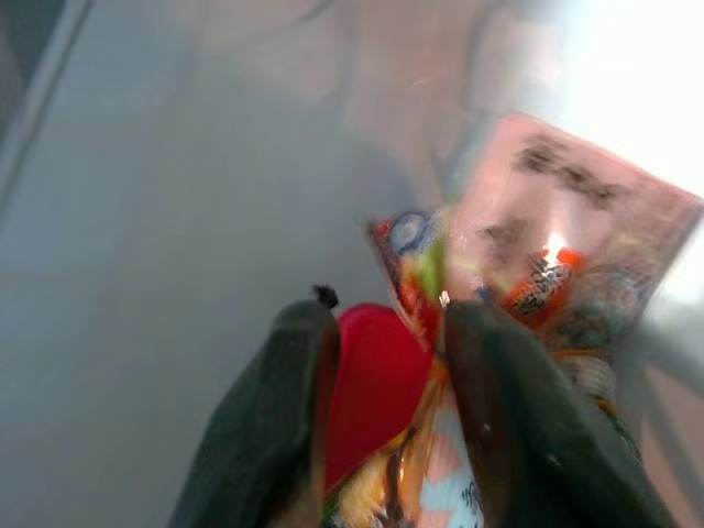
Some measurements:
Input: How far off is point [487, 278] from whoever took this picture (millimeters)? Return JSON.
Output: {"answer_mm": 107}
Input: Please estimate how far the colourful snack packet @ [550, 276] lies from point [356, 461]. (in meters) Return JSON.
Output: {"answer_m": 0.061}
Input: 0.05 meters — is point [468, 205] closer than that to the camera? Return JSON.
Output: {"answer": false}
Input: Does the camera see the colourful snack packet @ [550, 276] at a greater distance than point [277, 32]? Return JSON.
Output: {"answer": false}
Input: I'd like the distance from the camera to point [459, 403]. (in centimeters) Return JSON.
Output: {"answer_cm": 8.3}
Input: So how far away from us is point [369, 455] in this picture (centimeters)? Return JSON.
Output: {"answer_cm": 9.9}
